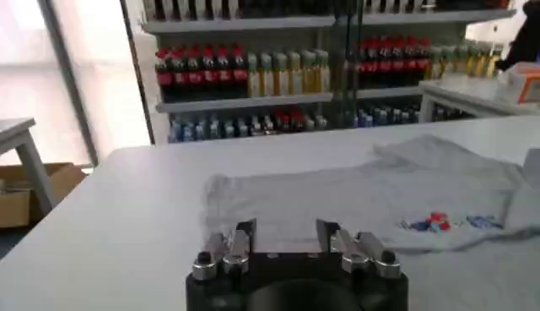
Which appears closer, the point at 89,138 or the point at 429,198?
the point at 429,198

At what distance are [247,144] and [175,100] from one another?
2.763 ft

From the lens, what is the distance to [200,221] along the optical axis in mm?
395

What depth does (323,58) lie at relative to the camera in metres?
1.381

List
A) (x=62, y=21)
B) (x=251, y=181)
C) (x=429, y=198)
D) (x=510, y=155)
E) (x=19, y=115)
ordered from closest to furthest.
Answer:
(x=429, y=198), (x=251, y=181), (x=510, y=155), (x=62, y=21), (x=19, y=115)

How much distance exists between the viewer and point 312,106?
164.3 centimetres

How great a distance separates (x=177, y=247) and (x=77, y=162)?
2.129 meters

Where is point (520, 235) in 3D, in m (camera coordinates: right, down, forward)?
(0.306, 0.094, 0.340)

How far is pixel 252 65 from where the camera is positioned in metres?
1.349

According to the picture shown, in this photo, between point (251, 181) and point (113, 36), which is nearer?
point (251, 181)

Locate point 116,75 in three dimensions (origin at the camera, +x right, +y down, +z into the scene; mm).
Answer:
(-1021, -551, 1834)

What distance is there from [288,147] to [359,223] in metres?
0.288

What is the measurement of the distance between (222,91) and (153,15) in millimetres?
442

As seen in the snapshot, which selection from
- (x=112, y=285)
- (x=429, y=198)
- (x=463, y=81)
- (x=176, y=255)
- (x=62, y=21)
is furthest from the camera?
(x=62, y=21)

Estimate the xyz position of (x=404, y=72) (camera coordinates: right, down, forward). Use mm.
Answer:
(713, -461, 1475)

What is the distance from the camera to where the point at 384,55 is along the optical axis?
4.692ft

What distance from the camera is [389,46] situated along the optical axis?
144.3 cm

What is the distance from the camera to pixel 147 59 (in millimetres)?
1285

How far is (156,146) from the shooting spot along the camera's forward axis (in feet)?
2.179

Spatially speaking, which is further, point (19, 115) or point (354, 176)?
point (19, 115)

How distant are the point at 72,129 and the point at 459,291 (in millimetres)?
2314

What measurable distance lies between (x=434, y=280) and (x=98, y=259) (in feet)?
1.255

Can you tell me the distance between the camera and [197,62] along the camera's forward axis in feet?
4.326
